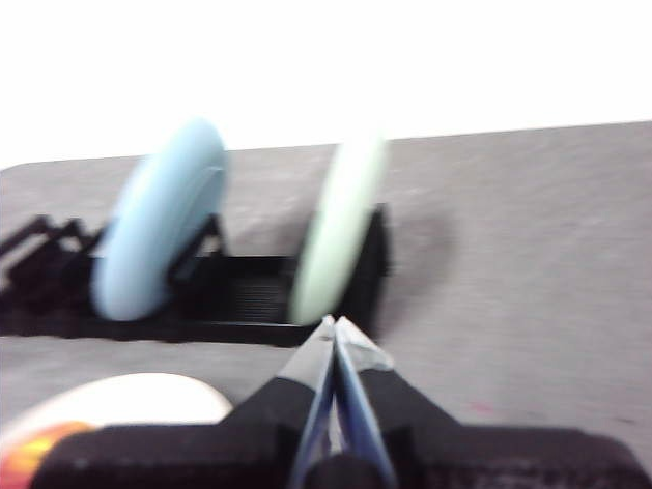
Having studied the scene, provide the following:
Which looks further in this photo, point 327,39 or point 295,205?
point 327,39

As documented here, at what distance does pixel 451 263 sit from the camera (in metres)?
0.47

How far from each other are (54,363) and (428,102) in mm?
611

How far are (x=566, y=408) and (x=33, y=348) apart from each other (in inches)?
18.49

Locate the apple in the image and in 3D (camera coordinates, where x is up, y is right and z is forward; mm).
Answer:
[32,456], at (-124, -171, 276)

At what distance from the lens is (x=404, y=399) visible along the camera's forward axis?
0.09 meters

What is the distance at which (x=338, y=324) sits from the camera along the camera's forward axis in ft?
0.42

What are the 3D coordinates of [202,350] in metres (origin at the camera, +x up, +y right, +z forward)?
(-0.095, -0.110, 0.422)

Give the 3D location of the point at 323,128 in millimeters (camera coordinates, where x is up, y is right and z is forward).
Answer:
(200, -3, 806)

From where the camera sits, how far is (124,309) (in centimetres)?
38.4

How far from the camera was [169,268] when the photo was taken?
40.0 cm

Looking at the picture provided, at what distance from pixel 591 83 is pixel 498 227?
1.080 feet

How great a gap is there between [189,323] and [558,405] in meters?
0.30

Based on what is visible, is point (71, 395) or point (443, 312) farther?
point (443, 312)

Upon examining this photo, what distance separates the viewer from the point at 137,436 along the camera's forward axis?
0.06 meters

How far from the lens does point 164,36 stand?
2.556 ft

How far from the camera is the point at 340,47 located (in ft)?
2.38

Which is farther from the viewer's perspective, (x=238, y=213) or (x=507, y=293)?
(x=238, y=213)
